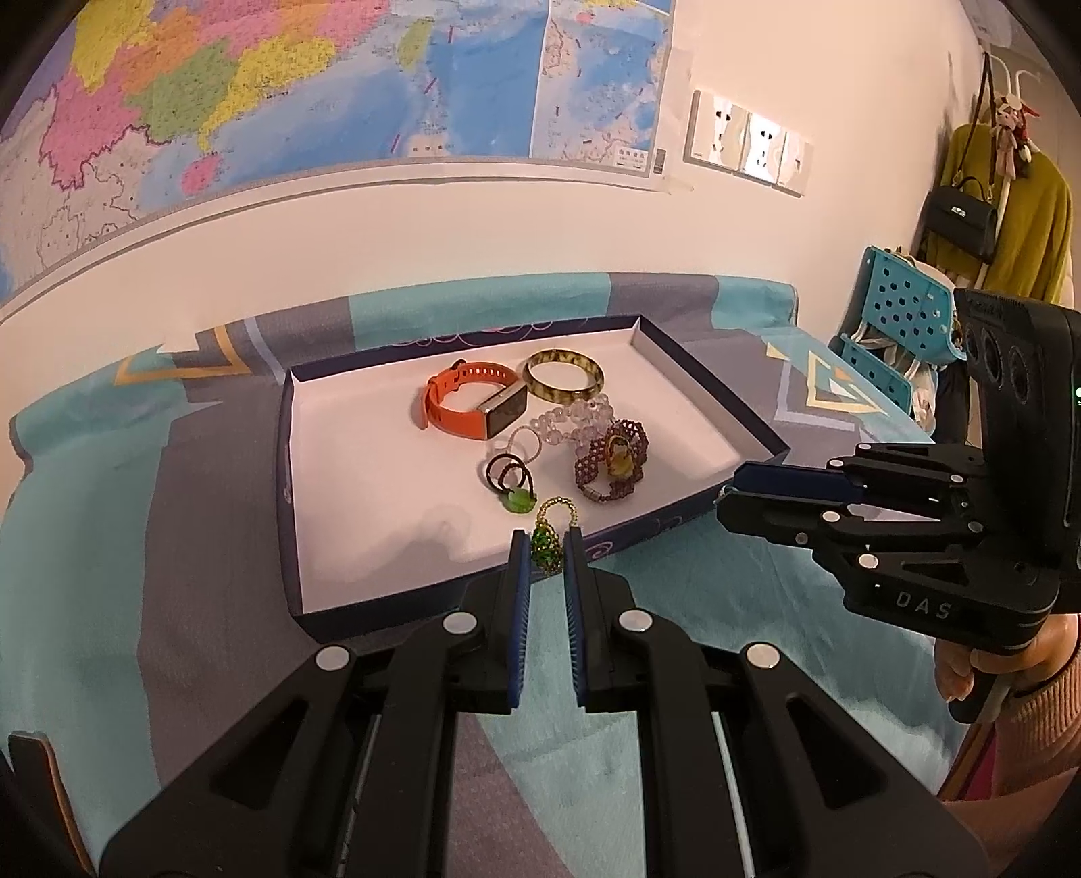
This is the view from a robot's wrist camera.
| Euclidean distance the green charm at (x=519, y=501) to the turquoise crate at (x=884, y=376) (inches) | 34 |
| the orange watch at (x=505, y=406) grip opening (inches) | 3 |
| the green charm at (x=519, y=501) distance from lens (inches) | 9 |
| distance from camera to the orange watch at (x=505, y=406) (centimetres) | 26 |
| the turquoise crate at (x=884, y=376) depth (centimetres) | 65 |
